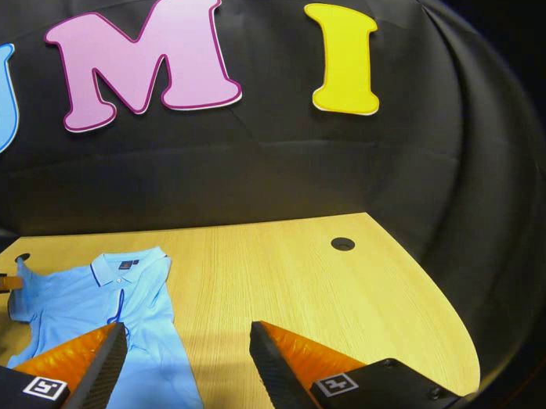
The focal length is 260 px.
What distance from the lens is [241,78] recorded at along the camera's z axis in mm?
425

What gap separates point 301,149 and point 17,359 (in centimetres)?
68.4

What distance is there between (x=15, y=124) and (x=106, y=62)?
265 millimetres

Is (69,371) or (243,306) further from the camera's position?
(243,306)

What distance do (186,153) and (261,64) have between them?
259 millimetres

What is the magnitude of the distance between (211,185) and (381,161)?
1.393 feet

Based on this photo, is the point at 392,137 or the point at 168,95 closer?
the point at 168,95

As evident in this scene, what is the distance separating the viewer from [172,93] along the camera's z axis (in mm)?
404

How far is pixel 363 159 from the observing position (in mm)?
576

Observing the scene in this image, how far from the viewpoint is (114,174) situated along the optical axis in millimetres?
464

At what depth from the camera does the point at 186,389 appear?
193mm

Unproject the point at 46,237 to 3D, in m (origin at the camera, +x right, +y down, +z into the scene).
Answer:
(-0.657, 0.109, 0.516)

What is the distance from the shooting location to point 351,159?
570mm

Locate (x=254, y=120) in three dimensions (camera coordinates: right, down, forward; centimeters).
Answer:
(-2.6, -18.7, 47.8)

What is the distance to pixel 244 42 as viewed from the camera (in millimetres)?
387

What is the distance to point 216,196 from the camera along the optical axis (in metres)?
0.562

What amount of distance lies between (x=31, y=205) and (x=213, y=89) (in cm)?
56.6

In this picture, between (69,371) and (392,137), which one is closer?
(69,371)

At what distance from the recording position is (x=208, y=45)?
374 mm

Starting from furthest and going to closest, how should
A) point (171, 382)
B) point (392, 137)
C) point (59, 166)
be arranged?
point (392, 137)
point (59, 166)
point (171, 382)

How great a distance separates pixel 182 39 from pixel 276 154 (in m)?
0.326

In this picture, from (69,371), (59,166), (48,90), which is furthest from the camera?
(59,166)

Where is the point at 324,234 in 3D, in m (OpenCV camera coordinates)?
(0.114, 0.071, 0.536)
